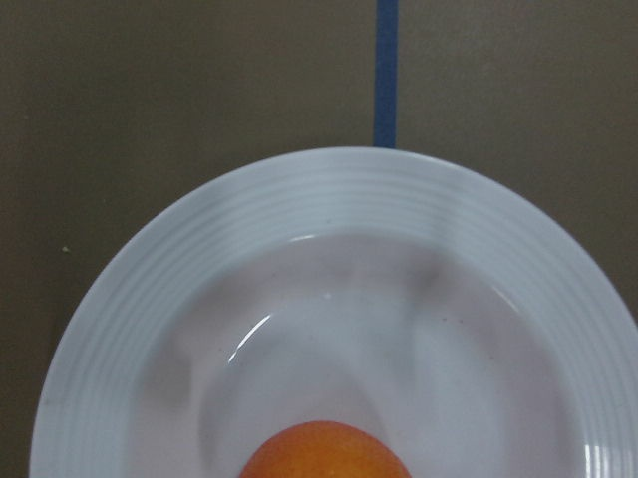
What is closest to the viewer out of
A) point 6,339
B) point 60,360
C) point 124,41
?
point 60,360

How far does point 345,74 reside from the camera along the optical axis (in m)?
0.229

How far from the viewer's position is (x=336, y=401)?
19.6 centimetres

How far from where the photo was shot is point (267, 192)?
0.186m

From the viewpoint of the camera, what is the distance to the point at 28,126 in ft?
0.731

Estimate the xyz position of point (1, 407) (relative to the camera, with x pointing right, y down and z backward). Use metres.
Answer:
(-0.141, 0.074, -0.205)

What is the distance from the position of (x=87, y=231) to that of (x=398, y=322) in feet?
0.487

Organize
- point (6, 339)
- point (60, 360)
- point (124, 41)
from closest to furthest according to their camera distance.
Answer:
point (60, 360), point (6, 339), point (124, 41)

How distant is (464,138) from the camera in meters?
0.226

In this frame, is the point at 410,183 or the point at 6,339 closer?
the point at 410,183

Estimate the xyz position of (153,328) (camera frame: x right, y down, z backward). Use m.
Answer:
(-0.065, 0.034, -0.181)

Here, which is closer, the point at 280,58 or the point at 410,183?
the point at 410,183

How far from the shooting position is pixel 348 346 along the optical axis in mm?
198

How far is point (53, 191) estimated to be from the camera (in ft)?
0.717

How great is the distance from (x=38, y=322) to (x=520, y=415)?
0.701 ft

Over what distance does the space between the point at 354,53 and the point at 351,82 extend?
1.5 cm

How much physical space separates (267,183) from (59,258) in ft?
0.354

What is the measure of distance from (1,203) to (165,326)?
0.356ft

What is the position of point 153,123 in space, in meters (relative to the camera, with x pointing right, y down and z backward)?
(-0.080, -0.057, -0.224)

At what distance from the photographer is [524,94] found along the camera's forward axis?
22.9 cm

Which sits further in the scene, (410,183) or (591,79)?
(591,79)

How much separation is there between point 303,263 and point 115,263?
7.4 cm

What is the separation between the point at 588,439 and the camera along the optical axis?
0.580 feet
